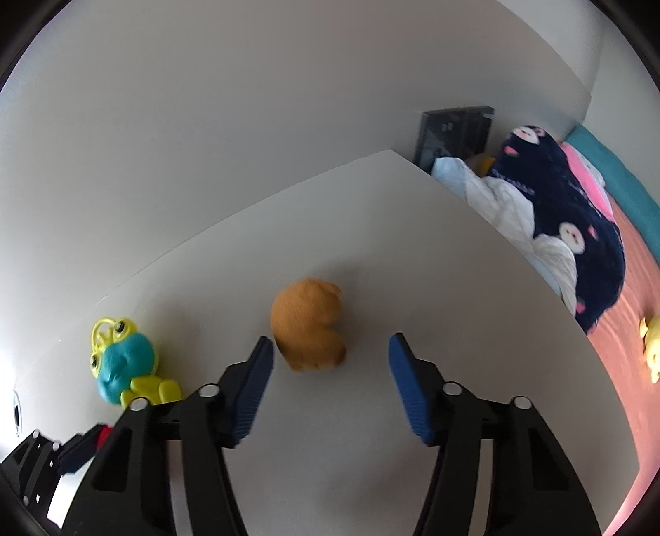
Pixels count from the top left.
Operator: Determine whether the brown plush toy located at (303, 313) is wider than 4.7 cm. Answer yes or no.
Robot: No
Operator: Determine the length of the brown plush toy located at (303, 313). No need to be exact.
Robot: 4 cm
